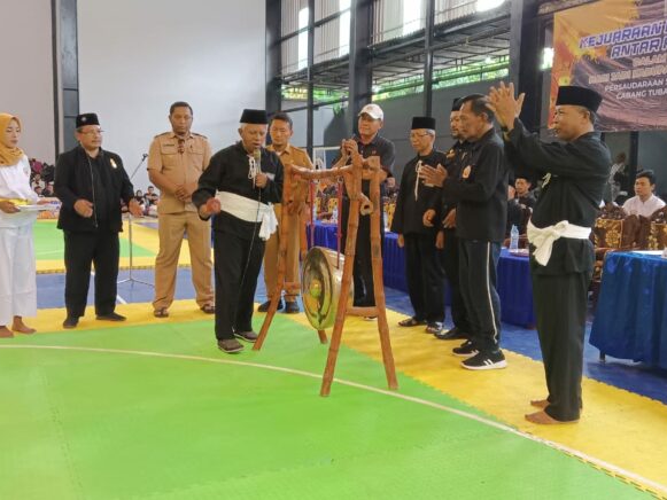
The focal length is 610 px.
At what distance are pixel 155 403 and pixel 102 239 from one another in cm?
215

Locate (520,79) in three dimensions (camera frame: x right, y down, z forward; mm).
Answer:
(2668, -2435, 8840)

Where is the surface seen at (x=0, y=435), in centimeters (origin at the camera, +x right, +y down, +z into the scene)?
(-149, 83, 267)

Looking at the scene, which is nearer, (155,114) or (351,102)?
(351,102)

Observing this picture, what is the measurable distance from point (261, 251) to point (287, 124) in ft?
4.28

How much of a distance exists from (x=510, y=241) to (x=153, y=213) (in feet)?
35.9

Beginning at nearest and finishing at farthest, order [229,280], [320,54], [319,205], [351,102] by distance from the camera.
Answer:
[229,280] < [319,205] < [351,102] < [320,54]

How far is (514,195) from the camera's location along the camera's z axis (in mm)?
6766

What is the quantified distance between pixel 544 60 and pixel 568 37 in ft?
3.48

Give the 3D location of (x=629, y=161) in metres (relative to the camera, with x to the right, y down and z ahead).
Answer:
(3.96, -1.19, 8.34)

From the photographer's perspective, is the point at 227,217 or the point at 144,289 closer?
the point at 227,217

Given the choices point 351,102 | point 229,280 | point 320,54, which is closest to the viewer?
point 229,280

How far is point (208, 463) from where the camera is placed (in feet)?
8.03

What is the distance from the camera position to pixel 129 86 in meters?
15.7

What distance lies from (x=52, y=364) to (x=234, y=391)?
1.28 meters

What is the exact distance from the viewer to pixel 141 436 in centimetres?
270

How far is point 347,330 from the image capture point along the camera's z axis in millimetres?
4735

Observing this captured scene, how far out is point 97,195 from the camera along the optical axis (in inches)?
186

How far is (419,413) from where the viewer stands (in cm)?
305

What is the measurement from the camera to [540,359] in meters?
4.21

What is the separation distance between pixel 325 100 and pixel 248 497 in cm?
1549

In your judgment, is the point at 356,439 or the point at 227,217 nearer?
the point at 356,439

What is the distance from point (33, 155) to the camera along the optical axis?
15.6m
